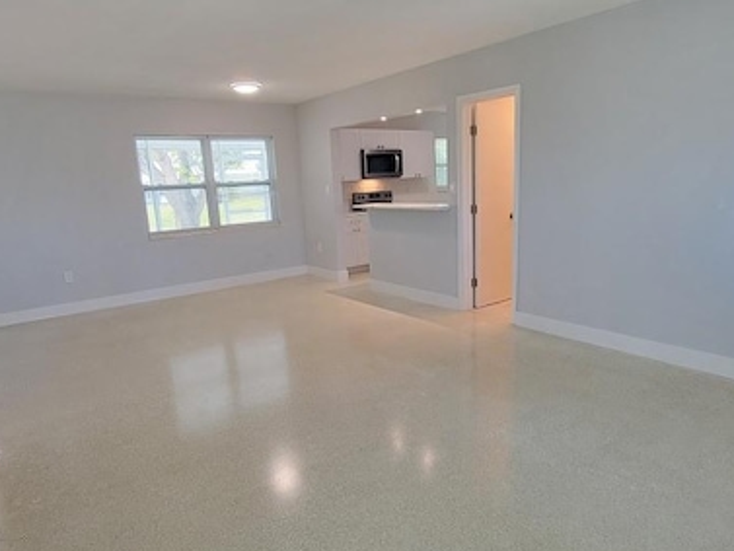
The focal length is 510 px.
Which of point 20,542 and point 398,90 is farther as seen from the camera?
point 398,90

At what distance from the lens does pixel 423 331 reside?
450cm

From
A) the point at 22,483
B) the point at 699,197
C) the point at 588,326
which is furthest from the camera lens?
the point at 588,326

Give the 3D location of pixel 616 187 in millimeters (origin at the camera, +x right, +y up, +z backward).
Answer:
(1810, 626, -3663)

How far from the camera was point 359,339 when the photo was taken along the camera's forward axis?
4369 mm

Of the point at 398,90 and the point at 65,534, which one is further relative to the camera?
the point at 398,90

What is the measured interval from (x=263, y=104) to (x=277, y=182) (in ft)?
3.29

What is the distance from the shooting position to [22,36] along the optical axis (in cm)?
348

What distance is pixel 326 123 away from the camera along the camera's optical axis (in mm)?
6526

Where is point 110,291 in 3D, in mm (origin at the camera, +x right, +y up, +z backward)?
(-2995, -197, -6009)

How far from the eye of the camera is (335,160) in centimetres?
661

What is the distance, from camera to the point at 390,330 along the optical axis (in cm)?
461

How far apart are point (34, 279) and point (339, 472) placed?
477 cm

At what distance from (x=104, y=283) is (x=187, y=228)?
45.9 inches

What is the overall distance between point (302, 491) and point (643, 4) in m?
3.60

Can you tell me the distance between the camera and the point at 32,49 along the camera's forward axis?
3809 mm

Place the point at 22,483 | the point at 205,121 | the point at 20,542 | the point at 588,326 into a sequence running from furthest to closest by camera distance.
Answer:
1. the point at 205,121
2. the point at 588,326
3. the point at 22,483
4. the point at 20,542

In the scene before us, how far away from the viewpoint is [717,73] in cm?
307

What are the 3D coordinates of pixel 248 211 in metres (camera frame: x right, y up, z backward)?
(-1.59, 0.85, -6.93)

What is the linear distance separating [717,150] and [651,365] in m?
1.46

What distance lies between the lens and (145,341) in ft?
15.1

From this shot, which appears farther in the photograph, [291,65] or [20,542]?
[291,65]

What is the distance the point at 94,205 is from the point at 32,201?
58 cm
